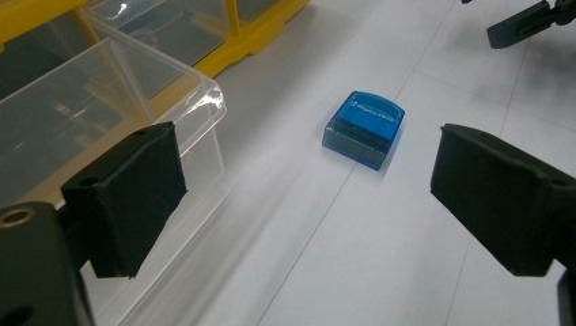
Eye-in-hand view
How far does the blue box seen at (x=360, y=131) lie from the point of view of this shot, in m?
Around 0.225 m

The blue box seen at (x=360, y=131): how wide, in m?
Around 0.049 m

